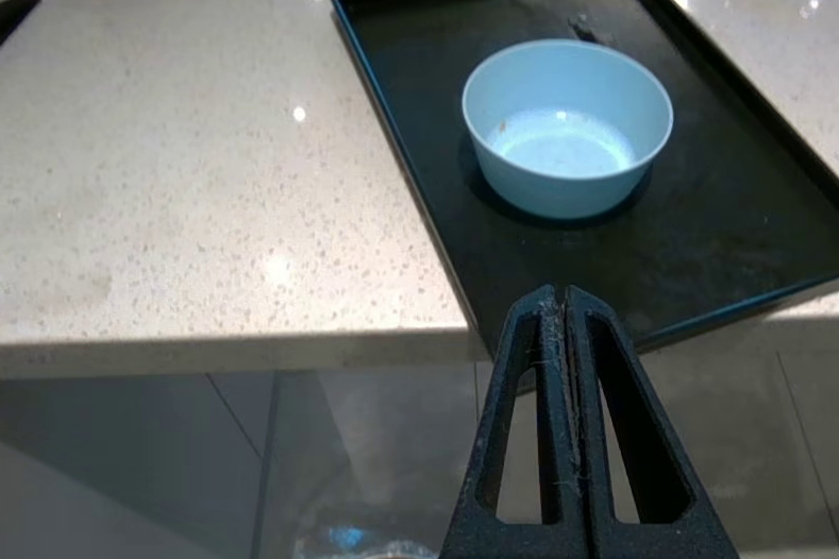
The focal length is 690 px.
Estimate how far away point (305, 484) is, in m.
1.180
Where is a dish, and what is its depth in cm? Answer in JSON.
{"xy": [568, 111], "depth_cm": 45.0}
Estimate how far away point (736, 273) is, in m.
0.401
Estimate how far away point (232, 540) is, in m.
0.937
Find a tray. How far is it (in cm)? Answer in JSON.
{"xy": [742, 230], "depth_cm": 42.0}
